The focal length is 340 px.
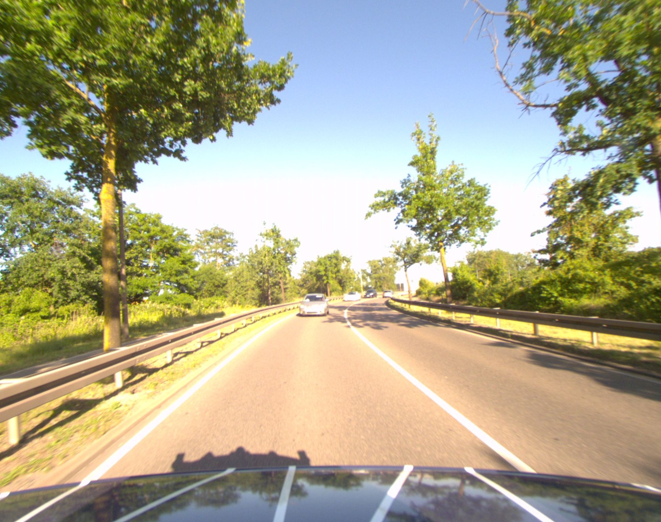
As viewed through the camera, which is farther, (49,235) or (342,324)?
(49,235)

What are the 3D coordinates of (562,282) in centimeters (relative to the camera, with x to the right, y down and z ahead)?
(946, 99, 1539)

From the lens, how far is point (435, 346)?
9.95 meters

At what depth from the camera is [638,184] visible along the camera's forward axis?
7.40 meters

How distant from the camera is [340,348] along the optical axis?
9.86 metres

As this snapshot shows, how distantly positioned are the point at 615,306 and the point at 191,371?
44.6ft

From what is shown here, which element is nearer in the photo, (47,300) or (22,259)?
(47,300)

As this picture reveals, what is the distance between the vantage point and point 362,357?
849cm

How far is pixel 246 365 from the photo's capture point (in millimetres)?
7586

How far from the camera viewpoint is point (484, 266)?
33.3 meters

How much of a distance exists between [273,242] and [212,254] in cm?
2621

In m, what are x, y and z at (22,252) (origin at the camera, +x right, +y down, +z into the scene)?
(-21.67, -0.63, 21.97)

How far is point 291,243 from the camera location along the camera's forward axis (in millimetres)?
29219

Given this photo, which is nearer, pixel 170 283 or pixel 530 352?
pixel 530 352

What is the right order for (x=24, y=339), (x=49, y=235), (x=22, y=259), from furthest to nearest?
(x=49, y=235)
(x=22, y=259)
(x=24, y=339)

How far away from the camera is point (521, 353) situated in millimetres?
8810

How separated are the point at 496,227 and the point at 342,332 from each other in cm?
1033

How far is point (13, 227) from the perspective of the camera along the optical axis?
1971 centimetres

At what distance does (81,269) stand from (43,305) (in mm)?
8388

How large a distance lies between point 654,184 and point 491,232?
10.3m

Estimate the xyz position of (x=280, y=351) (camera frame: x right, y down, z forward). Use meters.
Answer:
(-1.43, 2.54, 9.28)

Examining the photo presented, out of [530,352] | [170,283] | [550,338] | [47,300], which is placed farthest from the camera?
[170,283]

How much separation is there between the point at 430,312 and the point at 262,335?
1079 centimetres
